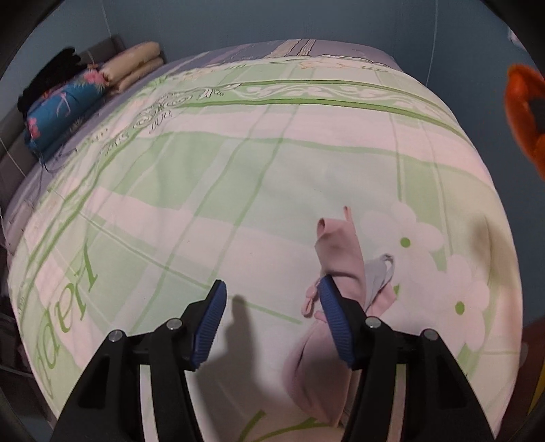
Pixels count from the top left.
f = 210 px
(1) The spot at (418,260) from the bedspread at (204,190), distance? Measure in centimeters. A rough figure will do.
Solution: 19 cm
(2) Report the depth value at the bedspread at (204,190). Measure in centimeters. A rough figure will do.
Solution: 20 cm
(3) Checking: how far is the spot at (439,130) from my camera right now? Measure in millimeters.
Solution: 185 mm
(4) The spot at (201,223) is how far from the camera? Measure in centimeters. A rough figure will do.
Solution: 17 cm
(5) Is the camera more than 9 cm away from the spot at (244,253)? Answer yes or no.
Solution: Yes
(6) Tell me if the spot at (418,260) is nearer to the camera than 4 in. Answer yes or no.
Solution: No
